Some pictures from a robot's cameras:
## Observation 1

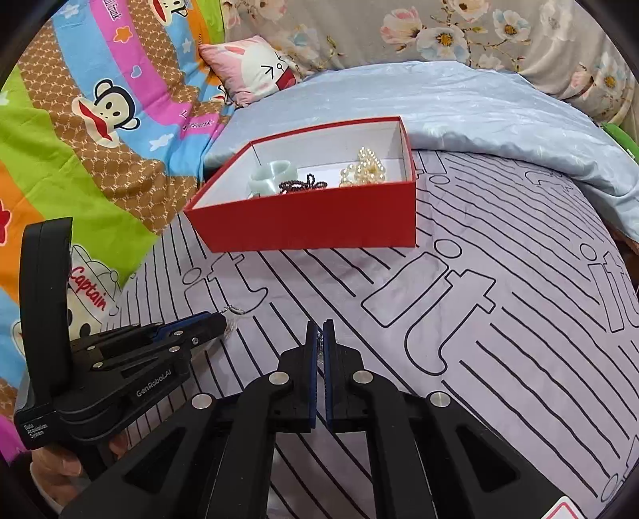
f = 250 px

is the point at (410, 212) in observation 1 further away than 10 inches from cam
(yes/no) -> no
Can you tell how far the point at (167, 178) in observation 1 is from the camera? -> Relative to the camera, the point at (167, 178) in observation 1 sits at a depth of 17.4 inches.
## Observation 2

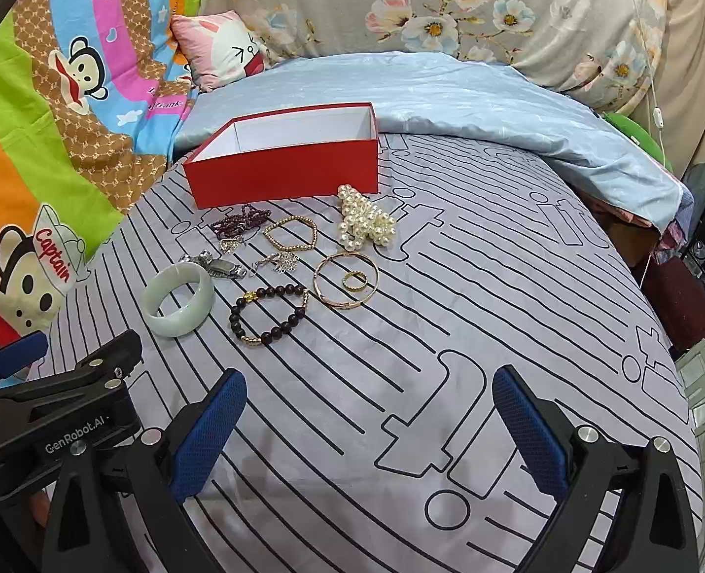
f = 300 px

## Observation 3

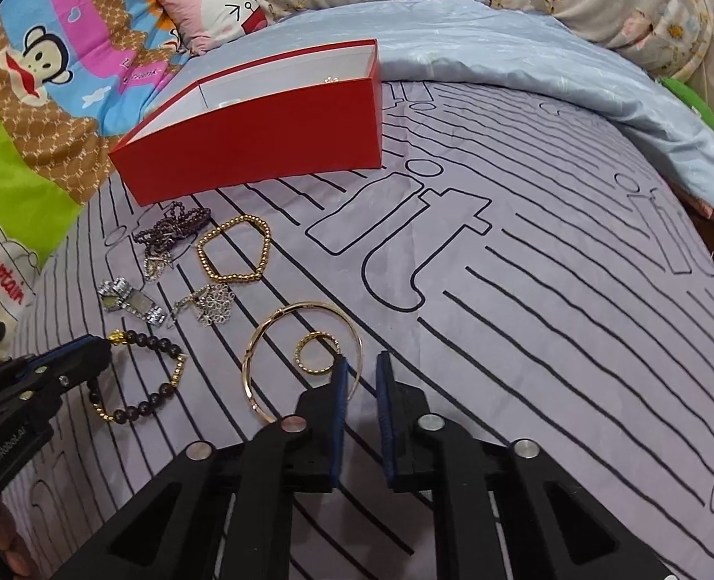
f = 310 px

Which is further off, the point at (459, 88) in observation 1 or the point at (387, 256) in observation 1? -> Between the point at (387, 256) in observation 1 and the point at (459, 88) in observation 1, the one that lies farther from the camera is the point at (459, 88) in observation 1.
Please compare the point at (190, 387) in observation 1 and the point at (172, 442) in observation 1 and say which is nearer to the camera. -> Of the point at (190, 387) in observation 1 and the point at (172, 442) in observation 1, the camera is closer to the point at (172, 442) in observation 1.
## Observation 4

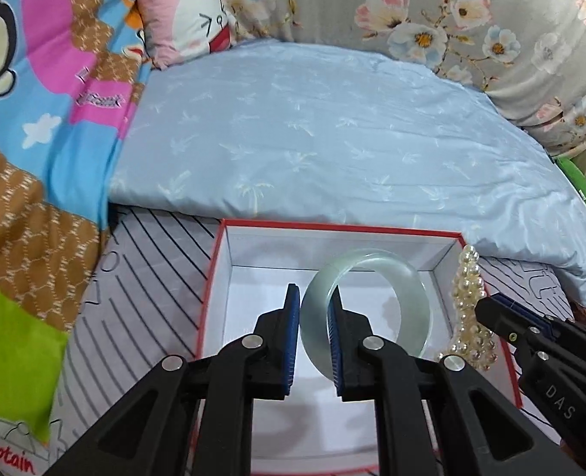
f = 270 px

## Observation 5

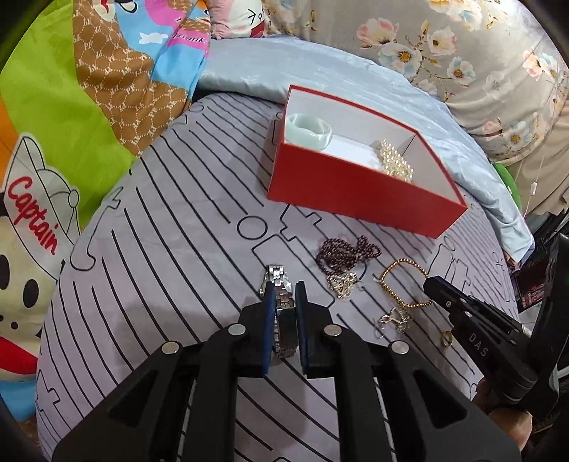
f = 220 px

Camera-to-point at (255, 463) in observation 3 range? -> By my estimate, the point at (255, 463) in observation 3 is 2.4 inches from the camera.
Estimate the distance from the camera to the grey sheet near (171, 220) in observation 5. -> The grey sheet near (171, 220) in observation 5 is at a depth of 6.6 inches.
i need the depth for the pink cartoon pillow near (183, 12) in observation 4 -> The camera sees the pink cartoon pillow near (183, 12) in observation 4 at a depth of 18.2 inches.
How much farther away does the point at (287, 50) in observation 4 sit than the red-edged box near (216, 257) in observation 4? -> Compared with the red-edged box near (216, 257) in observation 4, the point at (287, 50) in observation 4 is farther from the lens by 18.6 inches.
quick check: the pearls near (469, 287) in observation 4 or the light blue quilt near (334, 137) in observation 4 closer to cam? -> In the depth comparison of the pearls near (469, 287) in observation 4 and the light blue quilt near (334, 137) in observation 4, the closer one is the pearls.
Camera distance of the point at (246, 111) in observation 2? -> The point at (246, 111) in observation 2 is at a depth of 20.7 inches.
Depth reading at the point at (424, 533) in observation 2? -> Seen from the camera, the point at (424, 533) in observation 2 lies at a depth of 4.8 inches.
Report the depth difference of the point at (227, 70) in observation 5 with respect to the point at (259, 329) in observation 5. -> The point at (227, 70) in observation 5 is farther from the camera than the point at (259, 329) in observation 5 by 9.4 inches.
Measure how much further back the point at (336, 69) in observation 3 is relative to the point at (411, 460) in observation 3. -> Along the optical axis, the point at (336, 69) in observation 3 is offset behind the point at (411, 460) in observation 3 by 8.6 inches.
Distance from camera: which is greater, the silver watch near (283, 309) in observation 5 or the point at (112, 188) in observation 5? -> Of the silver watch near (283, 309) in observation 5 and the point at (112, 188) in observation 5, the camera is farther from the point at (112, 188) in observation 5.
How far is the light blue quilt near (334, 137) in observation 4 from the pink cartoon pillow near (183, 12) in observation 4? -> The segment joining the light blue quilt near (334, 137) in observation 4 and the pink cartoon pillow near (183, 12) in observation 4 has a length of 22.7 inches.
